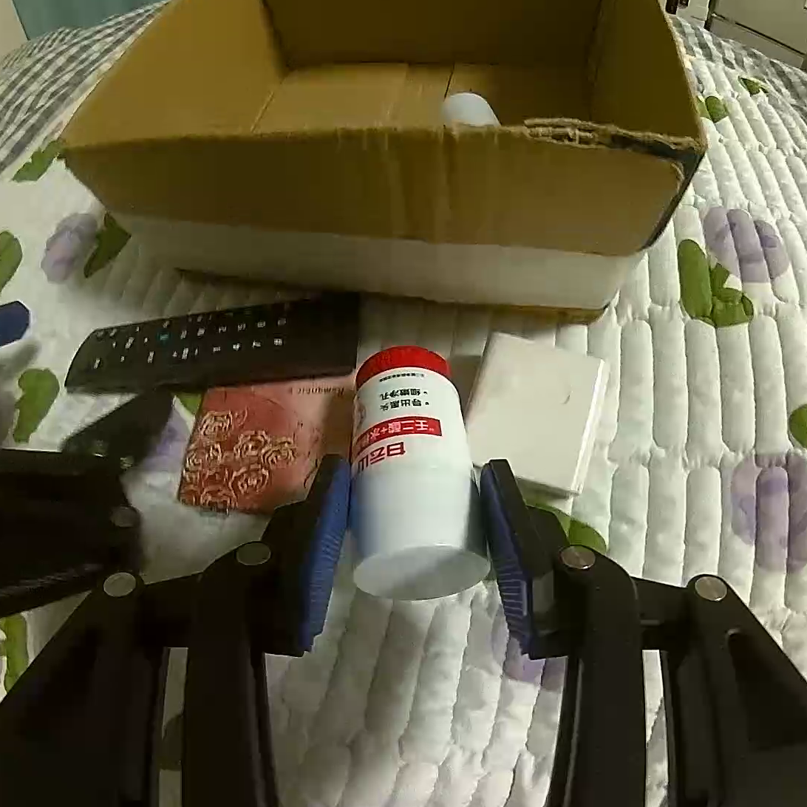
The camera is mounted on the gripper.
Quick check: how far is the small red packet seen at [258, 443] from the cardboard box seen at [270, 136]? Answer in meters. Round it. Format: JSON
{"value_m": 0.12}
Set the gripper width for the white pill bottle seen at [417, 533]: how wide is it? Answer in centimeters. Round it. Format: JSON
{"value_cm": 3}
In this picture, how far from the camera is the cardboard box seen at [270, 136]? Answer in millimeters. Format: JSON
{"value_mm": 106}
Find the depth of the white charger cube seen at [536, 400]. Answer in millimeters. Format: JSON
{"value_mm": 160}
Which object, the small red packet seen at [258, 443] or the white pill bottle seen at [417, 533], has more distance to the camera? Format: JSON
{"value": "small red packet"}
